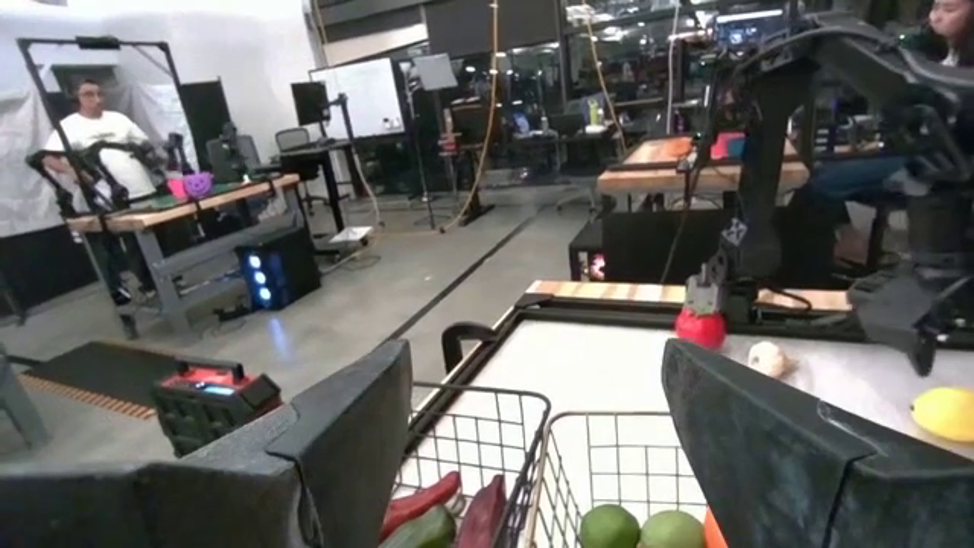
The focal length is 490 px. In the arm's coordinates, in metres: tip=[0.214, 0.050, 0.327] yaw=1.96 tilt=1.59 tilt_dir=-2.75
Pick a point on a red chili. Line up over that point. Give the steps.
Red chili: pixel (407, 507)
Where the gripper would land: below the image
Gap right in the image ≈ -0.126 m
Gap up in the image ≈ 0.274 m
Image right, in the arm's axes = (cos(yaw), sin(yaw)) = (cos(1.96), sin(1.96)) = (-0.379, 0.925)
Image up, in the arm's axes = (-sin(yaw), cos(yaw)) = (-0.925, -0.379)
Move = gap right · image right + gap up · image up = -0.126 · (-0.379, 0.925) + 0.274 · (-0.925, -0.379) = (-0.206, -0.220) m
Goal = tip + move = (0.214, 0.050) + (-0.206, -0.220) = (0.008, -0.170) m
Length of the move = √((-0.206)² + (-0.220)²) = 0.301 m
Lined up before the move (within 0.02 m)? 0.301 ≥ 0.02, so no
